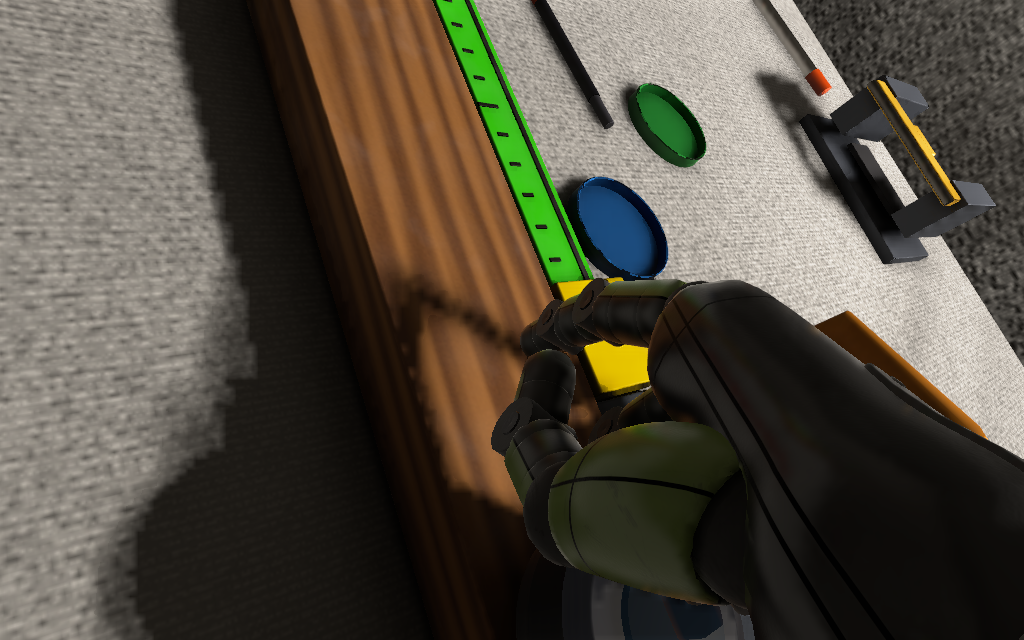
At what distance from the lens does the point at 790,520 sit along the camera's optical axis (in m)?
0.08

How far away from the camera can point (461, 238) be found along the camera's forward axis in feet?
1.24

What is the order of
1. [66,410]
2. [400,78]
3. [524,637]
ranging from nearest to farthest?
[524,637] → [66,410] → [400,78]

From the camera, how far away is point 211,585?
0.923ft

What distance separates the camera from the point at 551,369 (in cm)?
17.3

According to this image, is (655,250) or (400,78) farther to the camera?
(655,250)

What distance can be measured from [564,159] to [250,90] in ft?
0.91

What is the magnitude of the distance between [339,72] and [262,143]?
7.0 cm

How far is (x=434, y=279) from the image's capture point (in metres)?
0.35

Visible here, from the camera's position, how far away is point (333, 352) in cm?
36.5

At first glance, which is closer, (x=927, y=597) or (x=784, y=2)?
(x=927, y=597)

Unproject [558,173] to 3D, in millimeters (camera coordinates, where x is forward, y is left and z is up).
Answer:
(565, -43, 134)

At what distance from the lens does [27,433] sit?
269mm

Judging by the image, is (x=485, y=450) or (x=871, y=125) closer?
(x=485, y=450)

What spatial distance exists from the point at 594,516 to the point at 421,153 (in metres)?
0.33

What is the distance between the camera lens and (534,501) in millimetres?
131

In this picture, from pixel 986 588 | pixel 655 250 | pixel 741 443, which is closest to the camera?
pixel 986 588

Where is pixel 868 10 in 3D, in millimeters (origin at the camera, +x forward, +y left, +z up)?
(1428, -826, 717)

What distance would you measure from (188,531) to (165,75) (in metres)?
0.28

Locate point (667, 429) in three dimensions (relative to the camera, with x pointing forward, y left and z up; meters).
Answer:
(0.105, -0.027, -0.019)

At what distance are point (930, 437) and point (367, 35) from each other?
421mm

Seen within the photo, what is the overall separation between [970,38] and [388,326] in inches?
59.91

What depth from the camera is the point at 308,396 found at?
345 mm
